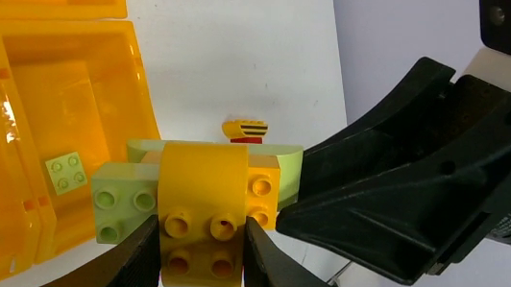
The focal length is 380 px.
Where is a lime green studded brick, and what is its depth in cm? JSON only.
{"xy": [65, 169], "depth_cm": 33.1}
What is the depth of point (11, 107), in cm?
24.7
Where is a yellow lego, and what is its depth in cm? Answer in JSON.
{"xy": [204, 177], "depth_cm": 13.3}
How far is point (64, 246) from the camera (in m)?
0.312
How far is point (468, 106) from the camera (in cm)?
19.1
